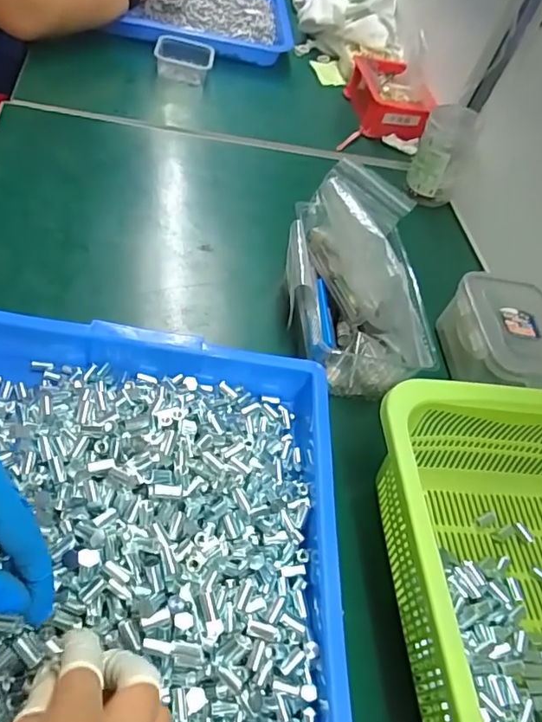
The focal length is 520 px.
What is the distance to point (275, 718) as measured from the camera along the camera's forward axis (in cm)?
29.0

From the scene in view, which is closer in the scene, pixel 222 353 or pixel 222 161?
pixel 222 353

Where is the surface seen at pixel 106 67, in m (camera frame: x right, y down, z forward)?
(-0.234, -0.411, 0.731)

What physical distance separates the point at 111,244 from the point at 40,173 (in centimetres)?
11.9

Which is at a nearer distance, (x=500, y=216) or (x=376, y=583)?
(x=376, y=583)

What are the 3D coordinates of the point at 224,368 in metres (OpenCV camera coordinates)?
(-0.040, 0.006, 0.422)

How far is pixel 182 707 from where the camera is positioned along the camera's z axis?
11.07 inches

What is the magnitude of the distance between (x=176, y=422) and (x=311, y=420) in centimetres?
13.0

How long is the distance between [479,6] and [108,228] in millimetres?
746

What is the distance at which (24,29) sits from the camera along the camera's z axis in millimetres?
705

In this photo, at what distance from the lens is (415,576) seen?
371mm

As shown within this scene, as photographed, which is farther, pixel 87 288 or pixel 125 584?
pixel 87 288

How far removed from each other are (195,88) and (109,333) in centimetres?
52.7

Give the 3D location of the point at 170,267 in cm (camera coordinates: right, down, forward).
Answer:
(-10.3, -9.2, 51.6)

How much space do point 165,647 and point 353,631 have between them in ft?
0.69

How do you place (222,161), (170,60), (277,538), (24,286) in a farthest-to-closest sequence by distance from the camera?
(170,60)
(222,161)
(24,286)
(277,538)

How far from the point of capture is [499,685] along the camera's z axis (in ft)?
1.11

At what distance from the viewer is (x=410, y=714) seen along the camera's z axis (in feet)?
1.22

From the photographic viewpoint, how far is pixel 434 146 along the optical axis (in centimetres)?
66.7

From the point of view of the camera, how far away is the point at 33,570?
0.23 metres

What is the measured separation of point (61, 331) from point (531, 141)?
0.54 meters

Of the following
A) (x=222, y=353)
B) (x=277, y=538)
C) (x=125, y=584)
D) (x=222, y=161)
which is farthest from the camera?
(x=222, y=161)

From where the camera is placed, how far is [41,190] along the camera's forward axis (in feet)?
1.73
